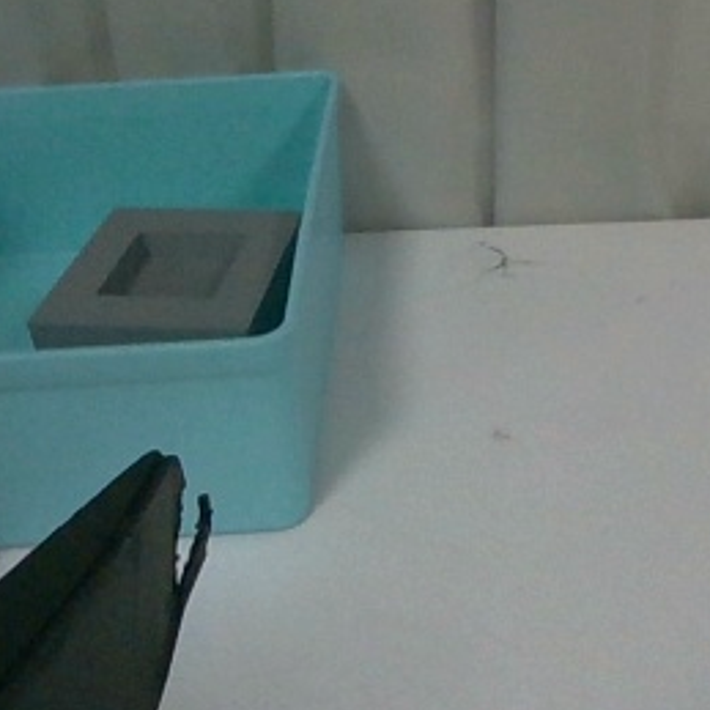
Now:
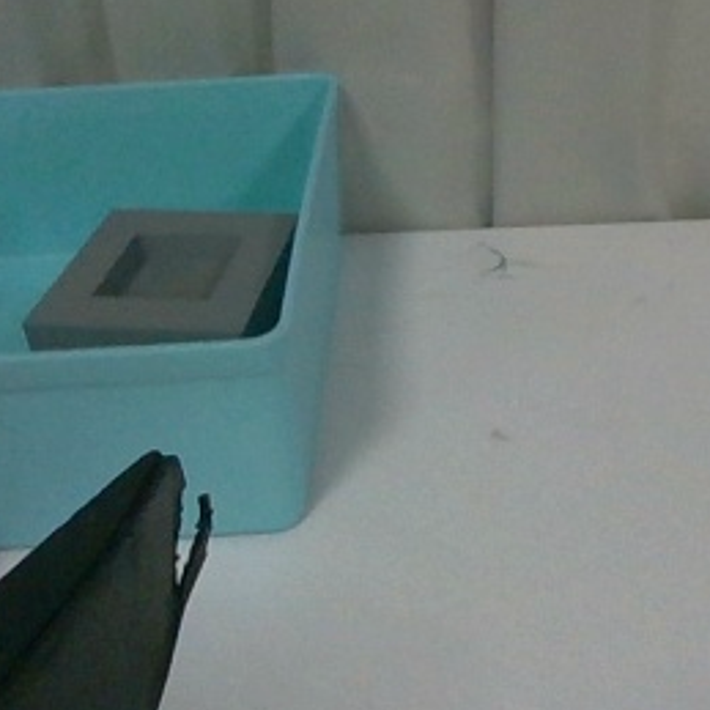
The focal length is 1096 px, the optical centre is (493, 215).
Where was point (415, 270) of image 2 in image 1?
[417, 268]
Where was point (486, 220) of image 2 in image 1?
[488, 219]
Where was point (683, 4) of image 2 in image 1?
[686, 2]
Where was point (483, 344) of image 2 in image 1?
[485, 342]
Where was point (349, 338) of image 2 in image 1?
[351, 337]
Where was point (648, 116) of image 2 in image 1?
[650, 115]
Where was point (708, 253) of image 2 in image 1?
out of view
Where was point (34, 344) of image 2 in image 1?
[38, 342]
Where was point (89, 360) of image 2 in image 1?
[91, 358]
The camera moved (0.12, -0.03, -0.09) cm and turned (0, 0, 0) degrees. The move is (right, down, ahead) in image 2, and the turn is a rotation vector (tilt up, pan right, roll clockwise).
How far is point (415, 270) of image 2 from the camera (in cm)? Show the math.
Same point in image 1: (417, 268)
Lens distortion: small
With the camera's turn undone = (417, 268) rotated by (0, 0, 0) degrees = (417, 268)
Parallax in x = 417 - 415 = 2 px, too small to triangulate
Depth by eye ≈ 59.5 cm
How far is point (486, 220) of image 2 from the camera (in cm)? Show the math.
Same point in image 1: (488, 219)
Lens distortion: small
With the camera's turn undone = (488, 219) rotated by (0, 0, 0) degrees = (488, 219)
Parallax in x = 488 - 486 = 2 px, too small to triangulate
Depth by eye ≈ 63.6 cm
